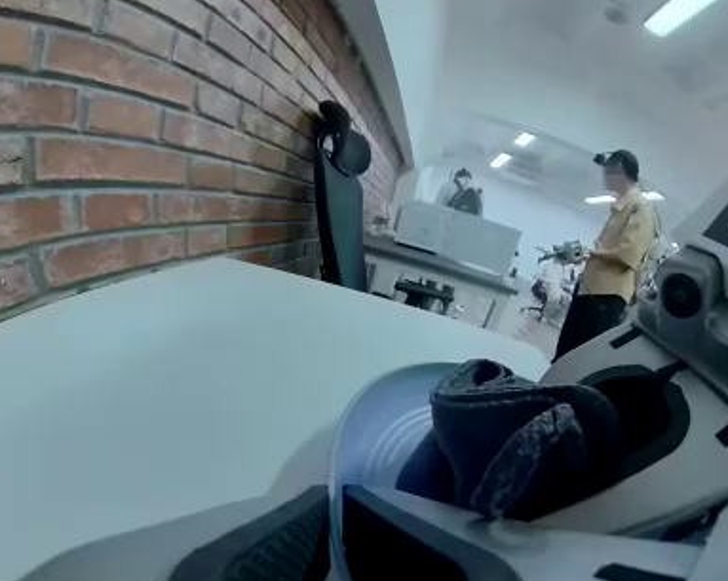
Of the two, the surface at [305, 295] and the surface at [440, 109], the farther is the surface at [440, 109].
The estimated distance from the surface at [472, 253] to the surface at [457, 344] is 1.21 m.
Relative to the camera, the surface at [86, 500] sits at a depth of 0.08 m.
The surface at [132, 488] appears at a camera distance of 0.09 m.
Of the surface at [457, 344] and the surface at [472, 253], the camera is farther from the surface at [472, 253].
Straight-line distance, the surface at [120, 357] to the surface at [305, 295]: 0.27 m.
